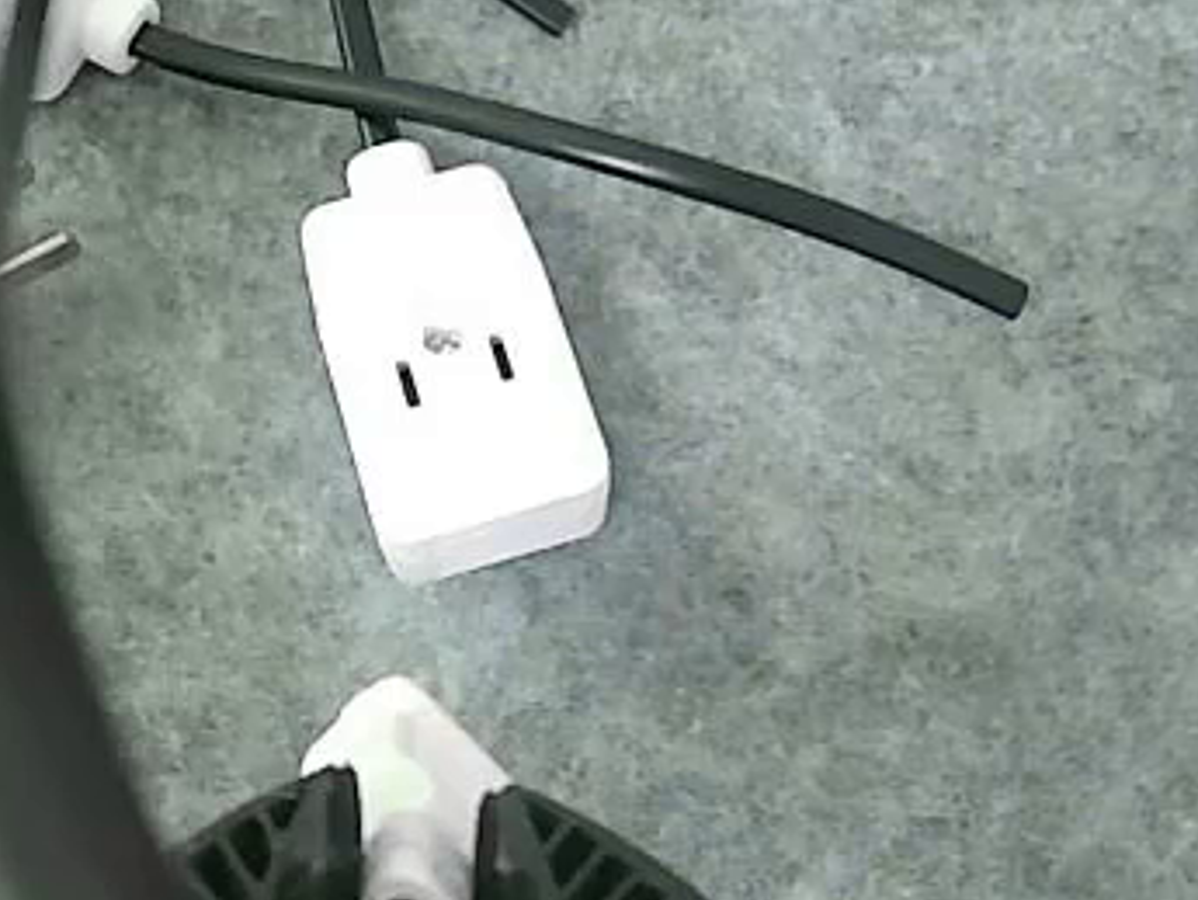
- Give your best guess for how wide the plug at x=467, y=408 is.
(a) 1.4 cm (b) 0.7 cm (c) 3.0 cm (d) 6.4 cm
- c
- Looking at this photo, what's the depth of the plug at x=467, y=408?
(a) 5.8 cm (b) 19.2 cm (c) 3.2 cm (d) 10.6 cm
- b
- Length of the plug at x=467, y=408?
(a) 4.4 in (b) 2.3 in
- b
